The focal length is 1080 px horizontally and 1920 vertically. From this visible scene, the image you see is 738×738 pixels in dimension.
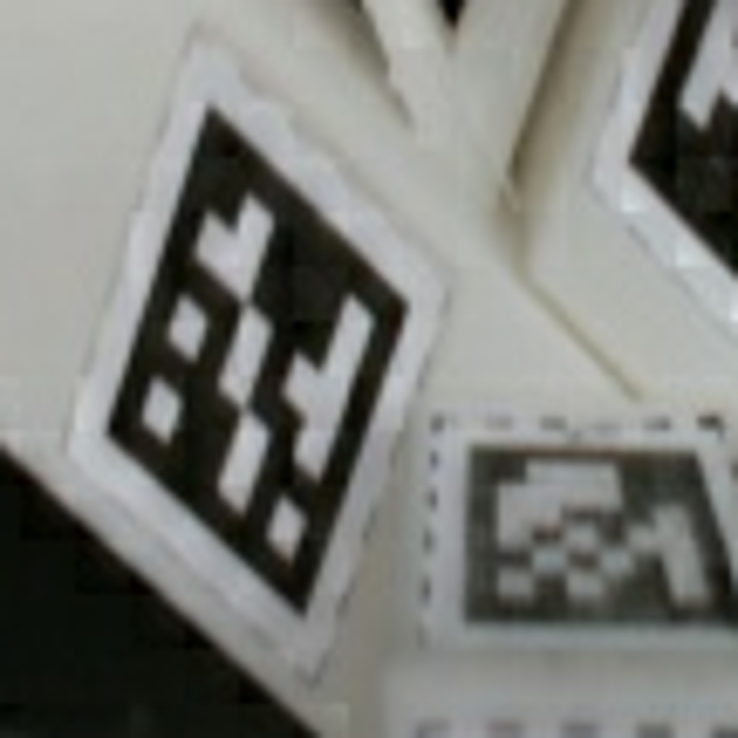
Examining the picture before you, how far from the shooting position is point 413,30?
0.101 meters

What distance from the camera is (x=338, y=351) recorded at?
0.323 ft

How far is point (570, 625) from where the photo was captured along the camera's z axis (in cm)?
7.3

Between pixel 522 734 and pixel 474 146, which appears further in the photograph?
pixel 474 146

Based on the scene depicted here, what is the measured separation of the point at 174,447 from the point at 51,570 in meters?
0.120

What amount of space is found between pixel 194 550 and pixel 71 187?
21 millimetres

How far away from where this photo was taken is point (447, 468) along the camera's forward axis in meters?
0.090

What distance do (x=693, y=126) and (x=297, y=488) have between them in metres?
0.040

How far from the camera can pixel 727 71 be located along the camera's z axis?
91mm

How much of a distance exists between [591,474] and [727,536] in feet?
0.053

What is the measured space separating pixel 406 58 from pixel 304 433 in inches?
0.86

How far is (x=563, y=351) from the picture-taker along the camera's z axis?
0.317ft

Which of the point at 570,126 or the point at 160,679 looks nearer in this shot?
the point at 570,126

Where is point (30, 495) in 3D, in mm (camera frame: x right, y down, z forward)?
(-61, 13, 210)

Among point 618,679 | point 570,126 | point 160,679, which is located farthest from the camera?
point 160,679

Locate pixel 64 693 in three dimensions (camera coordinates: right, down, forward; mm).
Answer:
(-56, 34, 217)

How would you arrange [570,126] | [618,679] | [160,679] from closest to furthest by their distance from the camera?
[618,679]
[570,126]
[160,679]

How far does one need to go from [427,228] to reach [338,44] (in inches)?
0.52

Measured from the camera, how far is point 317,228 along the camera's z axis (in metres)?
0.097

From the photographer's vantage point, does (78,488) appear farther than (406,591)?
Yes

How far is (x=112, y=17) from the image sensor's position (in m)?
0.095

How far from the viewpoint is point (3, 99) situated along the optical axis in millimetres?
97

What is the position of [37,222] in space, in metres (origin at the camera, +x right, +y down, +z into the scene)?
(-0.028, -0.007, 0.099)
